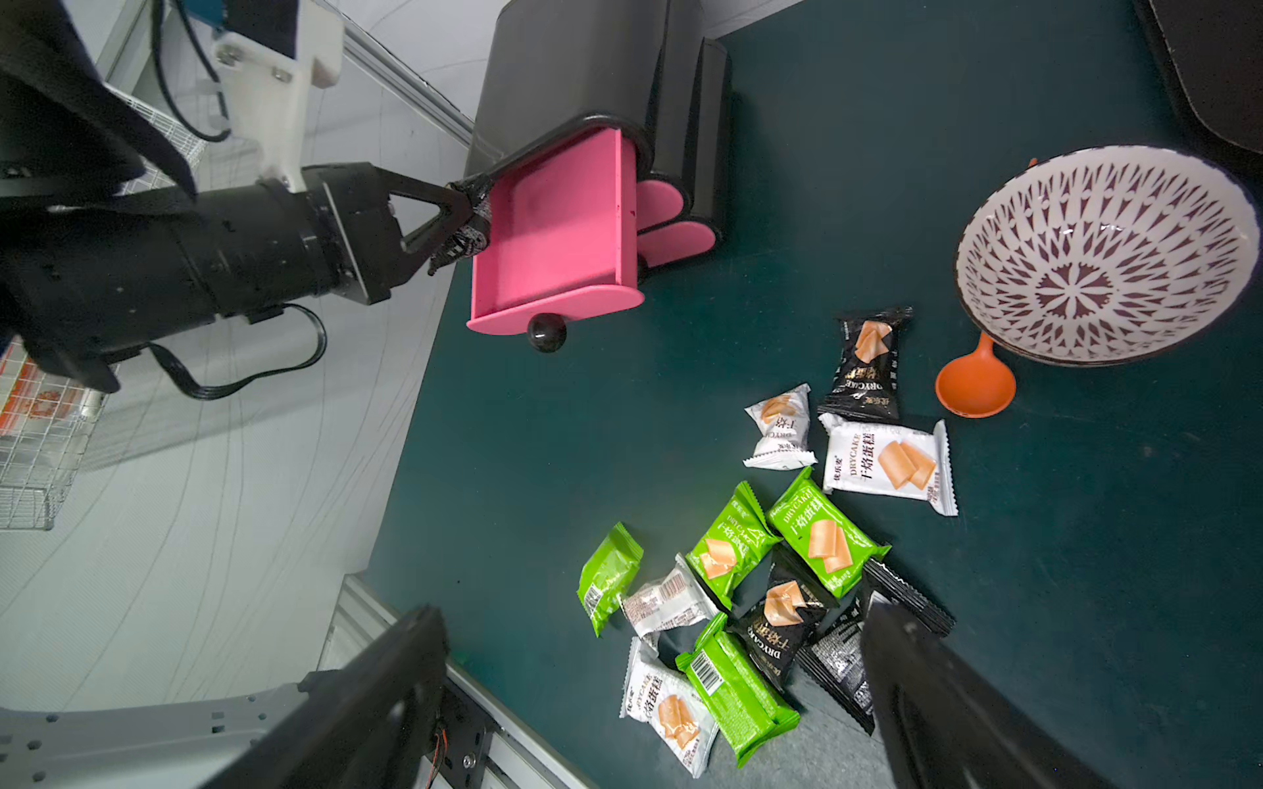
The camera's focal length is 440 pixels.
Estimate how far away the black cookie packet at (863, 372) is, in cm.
31.8
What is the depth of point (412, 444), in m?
0.68
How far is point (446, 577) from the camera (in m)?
0.55
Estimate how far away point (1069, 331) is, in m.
0.26
